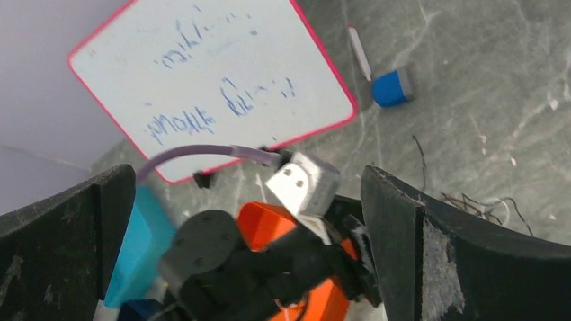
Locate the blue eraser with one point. column 391, row 86
